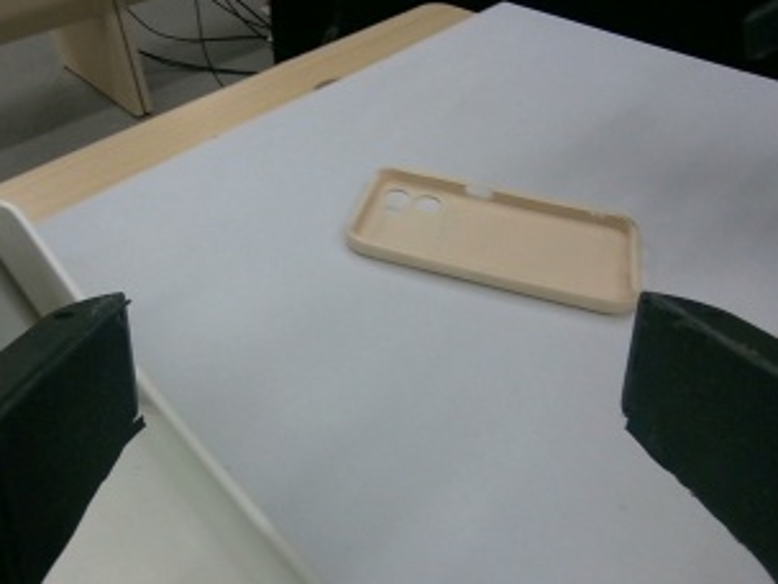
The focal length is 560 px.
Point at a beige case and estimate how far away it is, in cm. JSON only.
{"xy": [528, 244], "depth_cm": 34.3}
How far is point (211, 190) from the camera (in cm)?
38.6
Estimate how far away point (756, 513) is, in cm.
7.1
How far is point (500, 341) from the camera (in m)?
0.292
